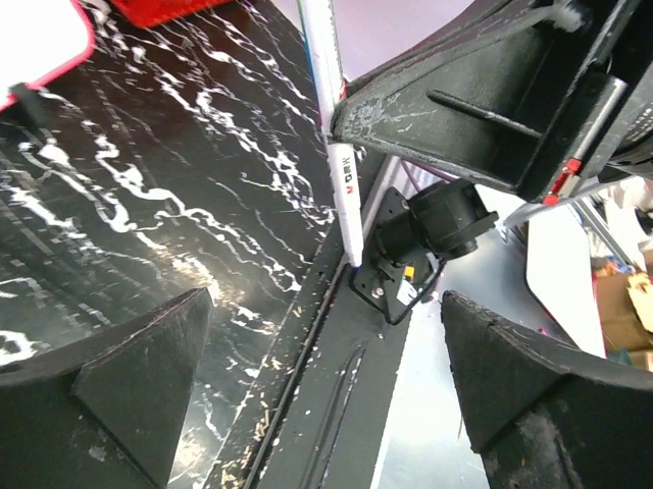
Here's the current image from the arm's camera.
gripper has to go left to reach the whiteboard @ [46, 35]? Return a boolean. true
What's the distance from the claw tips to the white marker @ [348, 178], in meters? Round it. around 0.05 m
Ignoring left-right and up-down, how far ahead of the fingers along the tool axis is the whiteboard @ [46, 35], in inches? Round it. around 10 in
